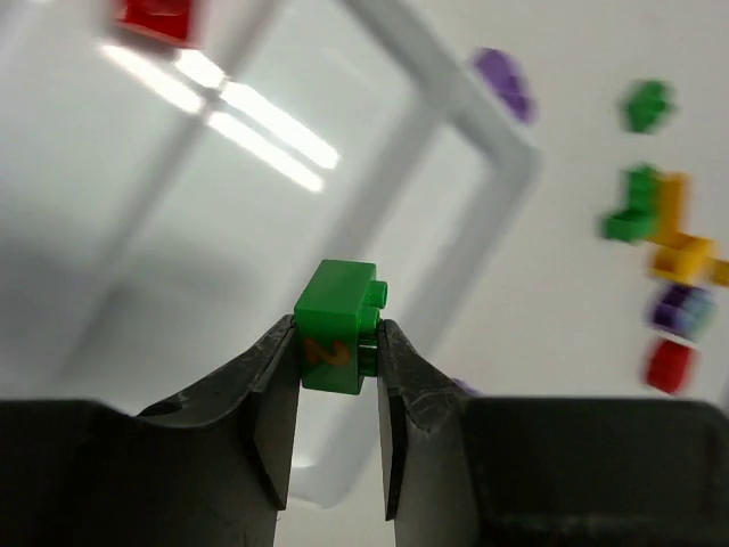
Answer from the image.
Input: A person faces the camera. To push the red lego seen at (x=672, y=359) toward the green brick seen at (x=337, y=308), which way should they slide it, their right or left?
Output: right
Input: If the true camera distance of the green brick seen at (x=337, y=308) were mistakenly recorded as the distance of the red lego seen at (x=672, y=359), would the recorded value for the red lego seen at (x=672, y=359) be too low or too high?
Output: too low
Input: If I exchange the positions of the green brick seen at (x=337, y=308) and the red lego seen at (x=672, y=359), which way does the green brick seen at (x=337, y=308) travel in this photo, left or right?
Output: right
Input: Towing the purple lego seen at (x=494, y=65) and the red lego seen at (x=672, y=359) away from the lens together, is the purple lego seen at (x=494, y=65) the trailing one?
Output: yes
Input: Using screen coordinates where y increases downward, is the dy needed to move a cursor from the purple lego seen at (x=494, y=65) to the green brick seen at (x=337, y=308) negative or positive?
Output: positive
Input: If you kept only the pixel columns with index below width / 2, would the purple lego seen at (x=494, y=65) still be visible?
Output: no
